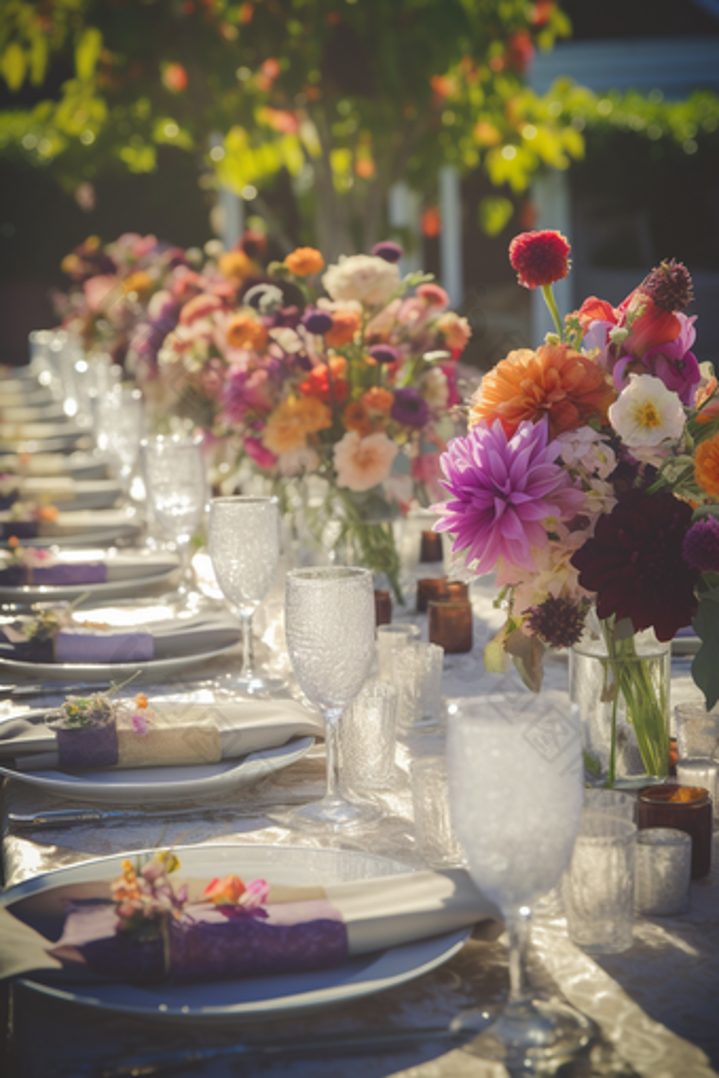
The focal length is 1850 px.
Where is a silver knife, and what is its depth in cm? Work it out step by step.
Position in the image: (91, 816)
Endpoints: (9, 821), (229, 810)
Span in the image = √((229 - 9)² + (821 - 810)²) = 220 px
Actual span ≈ 15.0 cm
Depth = focal length · actual span / span in the image = 1850 · 15.0 / 220 = 126.1 cm
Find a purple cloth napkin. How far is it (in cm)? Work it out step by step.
Position in the image: (210, 941)
Endpoints: (53, 948), (345, 939)
Span in the image = √((345 - 53)² + (948 - 939)²) = 292 px
Actual span ≈ 16.3 cm
Depth = focal length · actual span / span in the image = 1850 · 16.3 / 292 = 103.3 cm
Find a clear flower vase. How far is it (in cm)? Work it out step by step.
Position in the image: (622, 704)
Endpoints: (610, 622), (631, 785)
Span in the image = √((631 - 610)² + (785 - 622)²) = 164 px
Actual span ≈ 11.5 cm
Depth = focal length · actual span / span in the image = 1850 · 11.5 / 164 = 129.7 cm
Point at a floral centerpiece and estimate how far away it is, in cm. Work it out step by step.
Position in the image: (333, 383)
Endpoints: (201, 294), (438, 493)
Span in the image = √((438 - 201)² + (493 - 294)²) = 309 px
Actual span ≈ 31.7 cm
Depth = focal length · actual span / span in the image = 1850 · 31.7 / 309 = 189.8 cm
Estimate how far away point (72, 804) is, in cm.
130.0
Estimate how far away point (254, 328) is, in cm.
192.5
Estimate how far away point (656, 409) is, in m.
1.194
